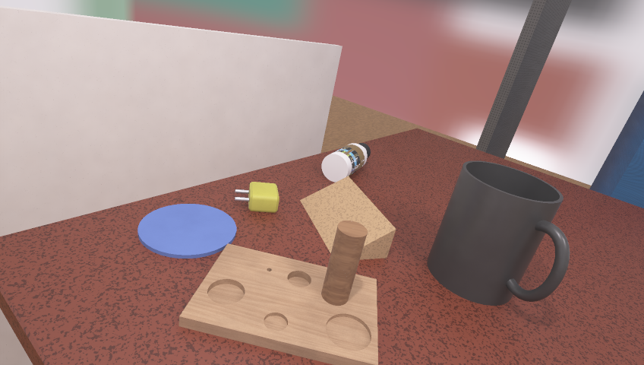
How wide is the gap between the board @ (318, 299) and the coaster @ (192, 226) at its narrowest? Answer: 0.005 m
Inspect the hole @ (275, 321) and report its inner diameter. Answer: 0.018 m
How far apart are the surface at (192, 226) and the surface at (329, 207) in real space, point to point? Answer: 0.158 m
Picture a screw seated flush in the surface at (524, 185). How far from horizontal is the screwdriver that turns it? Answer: 0 deg
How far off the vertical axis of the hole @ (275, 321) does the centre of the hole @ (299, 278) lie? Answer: 0.054 m
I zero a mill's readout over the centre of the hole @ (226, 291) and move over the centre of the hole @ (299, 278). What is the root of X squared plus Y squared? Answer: 0.063 m
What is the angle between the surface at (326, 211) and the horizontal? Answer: 31 deg
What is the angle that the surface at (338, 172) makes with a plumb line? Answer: 0 deg
